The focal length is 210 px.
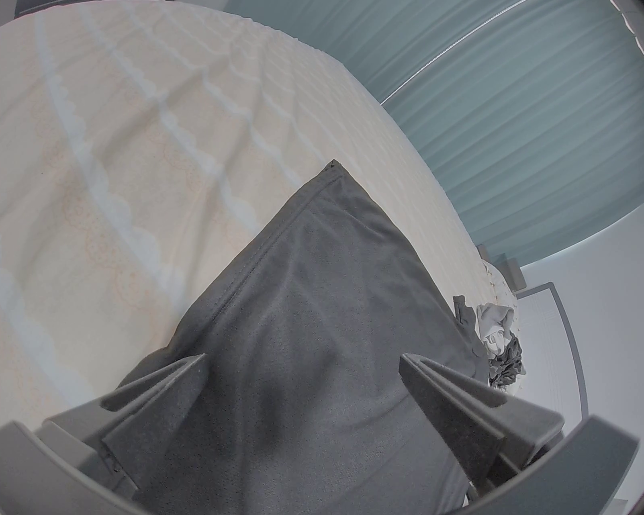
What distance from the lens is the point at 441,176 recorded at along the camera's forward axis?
1371 mm

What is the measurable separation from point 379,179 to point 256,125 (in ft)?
0.778

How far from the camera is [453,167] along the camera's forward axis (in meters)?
1.295

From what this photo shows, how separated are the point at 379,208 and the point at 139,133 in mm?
274

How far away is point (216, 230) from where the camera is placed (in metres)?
0.126

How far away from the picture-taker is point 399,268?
25.3 cm

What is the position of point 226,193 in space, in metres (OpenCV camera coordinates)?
(-0.070, -0.048, 0.140)

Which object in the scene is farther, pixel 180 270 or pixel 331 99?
pixel 331 99

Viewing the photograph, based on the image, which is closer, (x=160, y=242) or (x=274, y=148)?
(x=160, y=242)

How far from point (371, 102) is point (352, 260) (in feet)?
2.896

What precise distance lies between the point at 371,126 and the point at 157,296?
61.4 cm

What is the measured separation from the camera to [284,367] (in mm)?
113

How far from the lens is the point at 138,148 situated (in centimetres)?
10.0

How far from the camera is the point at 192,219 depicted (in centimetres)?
11.6

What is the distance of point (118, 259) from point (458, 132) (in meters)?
1.701

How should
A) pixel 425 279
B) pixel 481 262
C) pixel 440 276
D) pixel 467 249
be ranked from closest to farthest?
1. pixel 425 279
2. pixel 440 276
3. pixel 467 249
4. pixel 481 262

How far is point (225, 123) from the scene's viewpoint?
16.3 cm

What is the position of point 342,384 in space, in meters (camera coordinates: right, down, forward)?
(0.016, 0.090, 0.135)

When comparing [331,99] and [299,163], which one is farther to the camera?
[331,99]

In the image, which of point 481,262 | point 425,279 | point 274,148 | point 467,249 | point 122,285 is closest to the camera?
point 122,285

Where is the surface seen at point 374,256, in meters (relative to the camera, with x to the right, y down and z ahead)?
(0.057, -0.001, 0.222)

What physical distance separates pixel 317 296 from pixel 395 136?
31.83 inches

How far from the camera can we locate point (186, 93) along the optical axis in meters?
0.142
